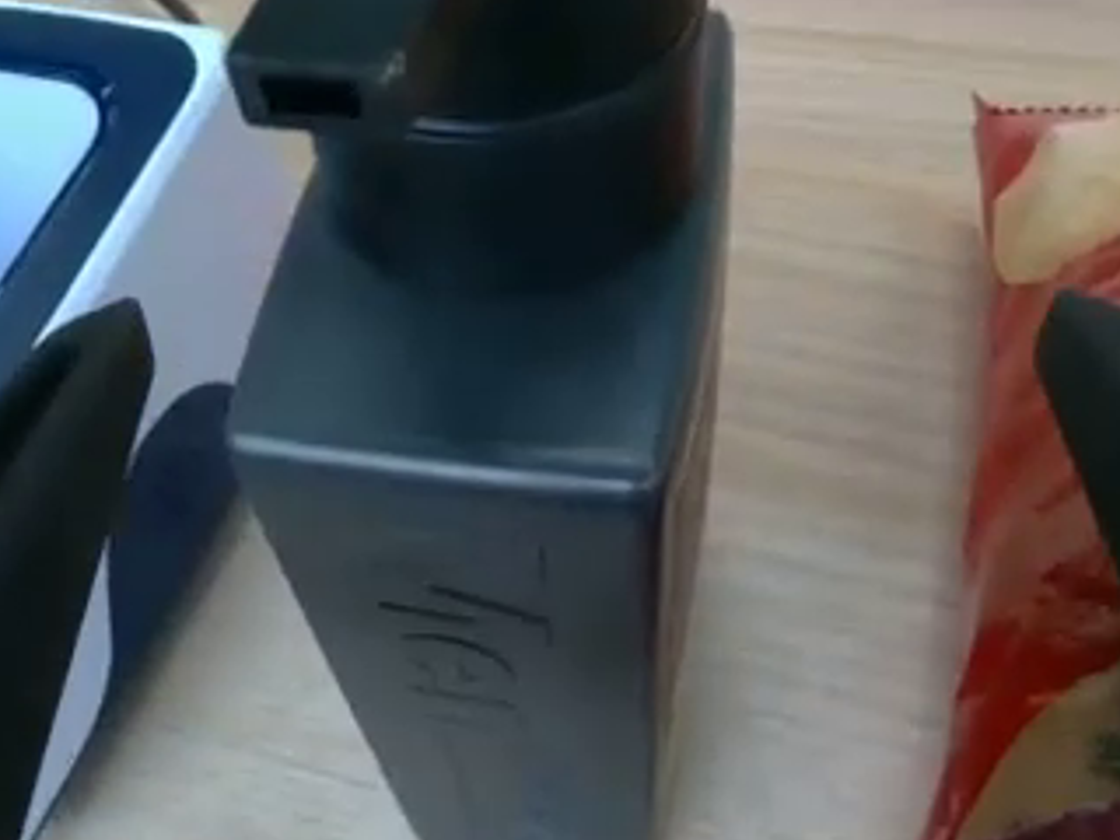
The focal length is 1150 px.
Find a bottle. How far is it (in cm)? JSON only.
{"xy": [488, 36], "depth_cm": 6.9}
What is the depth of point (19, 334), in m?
0.137
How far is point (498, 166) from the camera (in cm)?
7.7
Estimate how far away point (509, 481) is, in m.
0.080
